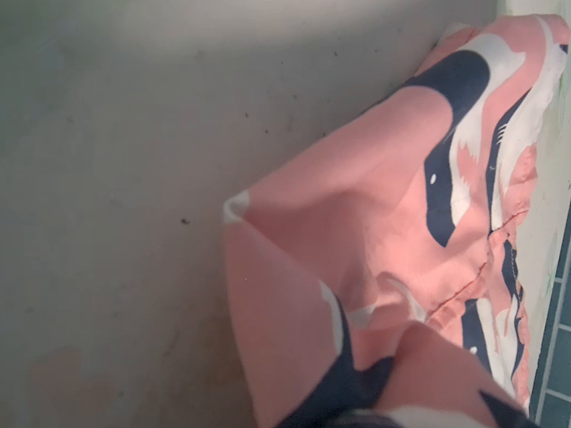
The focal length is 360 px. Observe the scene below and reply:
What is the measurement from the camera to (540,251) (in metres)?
0.368

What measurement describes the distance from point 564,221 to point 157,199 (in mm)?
533

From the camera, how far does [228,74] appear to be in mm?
83

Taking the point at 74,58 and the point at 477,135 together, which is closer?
the point at 74,58

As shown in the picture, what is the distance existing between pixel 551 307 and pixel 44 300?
2.075 ft

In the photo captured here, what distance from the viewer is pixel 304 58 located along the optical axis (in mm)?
97

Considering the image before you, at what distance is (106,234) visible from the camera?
0.072 meters

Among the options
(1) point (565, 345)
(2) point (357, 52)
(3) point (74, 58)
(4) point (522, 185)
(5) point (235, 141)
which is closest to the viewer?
(3) point (74, 58)

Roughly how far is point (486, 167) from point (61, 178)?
0.448ft

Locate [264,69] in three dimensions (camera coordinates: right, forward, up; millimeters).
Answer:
(-5, 89, 32)

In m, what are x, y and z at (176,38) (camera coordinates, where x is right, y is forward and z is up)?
(-0.021, 0.075, 0.032)

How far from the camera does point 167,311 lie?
0.267 feet

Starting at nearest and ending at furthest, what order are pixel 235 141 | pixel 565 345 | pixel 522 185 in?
pixel 235 141
pixel 522 185
pixel 565 345

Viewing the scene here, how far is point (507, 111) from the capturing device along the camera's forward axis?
12.7cm

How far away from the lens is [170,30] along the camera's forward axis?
0.244 ft

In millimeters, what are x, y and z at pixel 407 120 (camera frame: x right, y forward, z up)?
(31, 88, 22)

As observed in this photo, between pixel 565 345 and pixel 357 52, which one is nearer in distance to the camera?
pixel 357 52

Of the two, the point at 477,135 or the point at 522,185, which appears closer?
the point at 477,135

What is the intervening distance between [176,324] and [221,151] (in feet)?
0.121

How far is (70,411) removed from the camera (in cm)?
7.2

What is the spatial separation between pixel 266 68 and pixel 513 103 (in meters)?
0.097

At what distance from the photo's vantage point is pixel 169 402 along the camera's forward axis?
0.276 feet

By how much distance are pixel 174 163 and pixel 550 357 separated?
2.050ft
